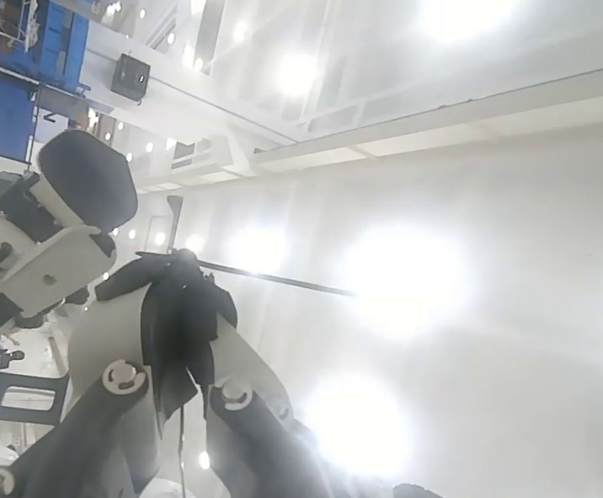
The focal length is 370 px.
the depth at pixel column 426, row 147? Roughly 6633 millimetres from the viewpoint.
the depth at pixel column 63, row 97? Roughly 6082 millimetres from the viewpoint.
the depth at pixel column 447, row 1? Roughly 6381 millimetres from the viewpoint.
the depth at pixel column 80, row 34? Roughly 5612 millimetres from the viewpoint.
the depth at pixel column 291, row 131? Roughly 8266 millimetres from the viewpoint.
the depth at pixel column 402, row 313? Roughly 5961 millimetres from the viewpoint.
